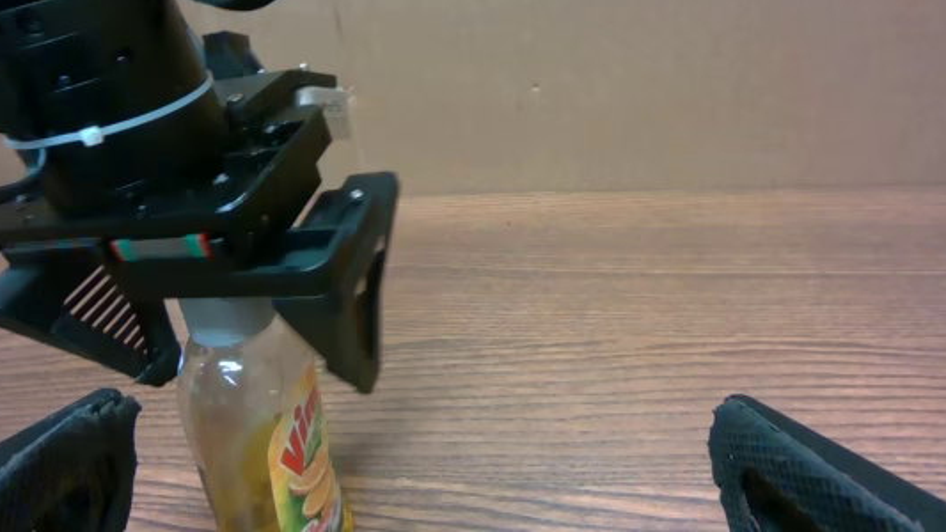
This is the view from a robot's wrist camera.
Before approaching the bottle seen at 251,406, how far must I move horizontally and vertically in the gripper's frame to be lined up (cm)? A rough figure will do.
7 centimetres left, 8 centimetres down
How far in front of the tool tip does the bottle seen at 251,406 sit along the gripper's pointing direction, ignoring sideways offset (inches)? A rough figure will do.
3 inches
